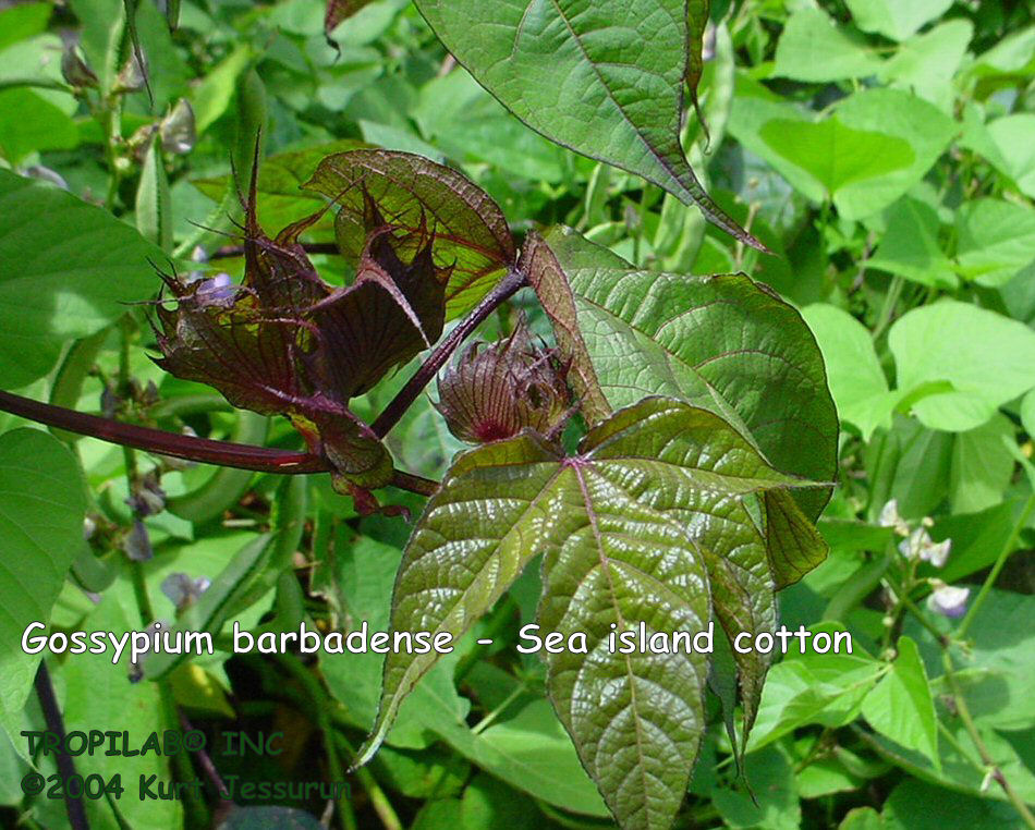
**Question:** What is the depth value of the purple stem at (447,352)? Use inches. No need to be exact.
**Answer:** approx. 14 in

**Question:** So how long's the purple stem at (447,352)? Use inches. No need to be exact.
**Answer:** approx. 2 in

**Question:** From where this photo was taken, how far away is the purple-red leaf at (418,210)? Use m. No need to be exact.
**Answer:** approx. 0.36 m

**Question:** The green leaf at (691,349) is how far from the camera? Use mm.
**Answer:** approx. 364 mm

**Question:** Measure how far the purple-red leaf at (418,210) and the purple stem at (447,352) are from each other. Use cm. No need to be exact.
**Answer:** approx. 4 cm

